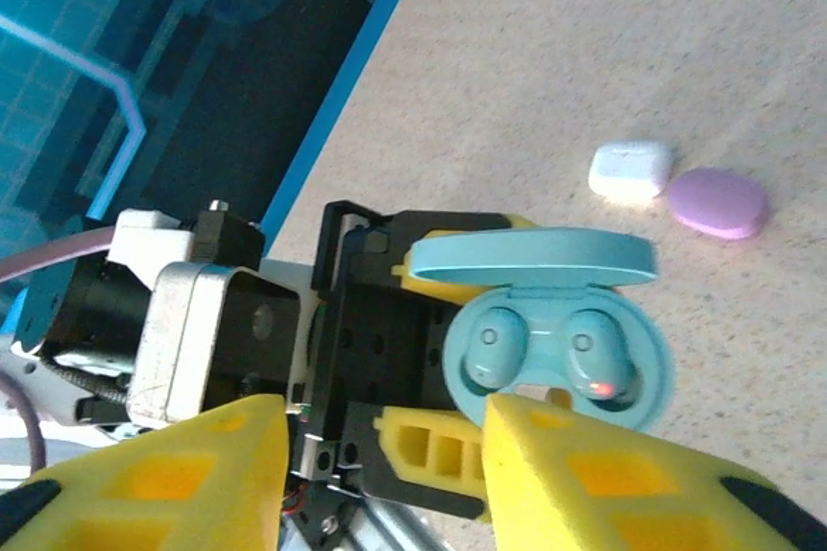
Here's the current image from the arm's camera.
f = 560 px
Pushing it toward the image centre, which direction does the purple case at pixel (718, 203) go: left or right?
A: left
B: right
A

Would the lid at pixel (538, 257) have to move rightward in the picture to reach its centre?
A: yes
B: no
B

